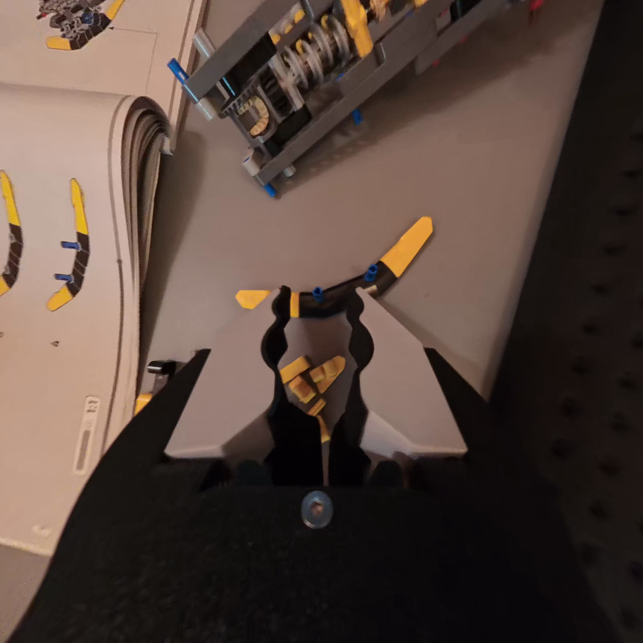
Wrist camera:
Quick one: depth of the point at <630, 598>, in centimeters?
The point at <630, 598> lies at roughly 12.5 cm from the camera.
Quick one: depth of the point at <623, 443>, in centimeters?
The point at <623, 443> lies at roughly 13.2 cm from the camera.
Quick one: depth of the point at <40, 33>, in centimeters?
The point at <40, 33> lies at roughly 18.6 cm from the camera.
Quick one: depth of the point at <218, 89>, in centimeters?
The point at <218, 89> lies at roughly 13.0 cm from the camera.
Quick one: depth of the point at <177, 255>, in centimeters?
The point at <177, 255> lies at roughly 17.3 cm from the camera.
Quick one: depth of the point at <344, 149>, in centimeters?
The point at <344, 149> lies at roughly 17.4 cm from the camera.
